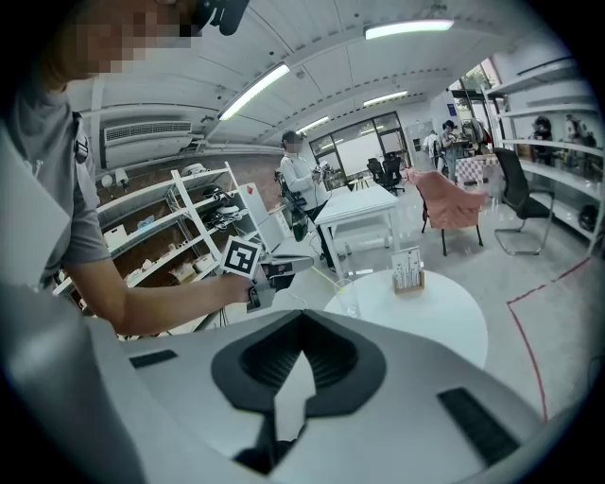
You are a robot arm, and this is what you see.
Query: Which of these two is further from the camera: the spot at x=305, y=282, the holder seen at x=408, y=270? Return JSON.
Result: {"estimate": "spot at x=305, y=282"}
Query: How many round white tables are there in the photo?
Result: There is one round white table.
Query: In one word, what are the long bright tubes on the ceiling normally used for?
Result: Lighting
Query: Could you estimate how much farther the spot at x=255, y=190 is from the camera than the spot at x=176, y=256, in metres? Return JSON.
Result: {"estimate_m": 0.99}
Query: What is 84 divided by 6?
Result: 84 divided by 6 is 14.
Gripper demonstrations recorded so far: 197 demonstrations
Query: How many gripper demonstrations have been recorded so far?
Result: So far, 197 demonstrations have been recorded.
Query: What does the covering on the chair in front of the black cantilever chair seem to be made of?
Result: Pink fabric
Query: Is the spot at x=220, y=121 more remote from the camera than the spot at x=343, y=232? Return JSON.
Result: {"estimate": true}
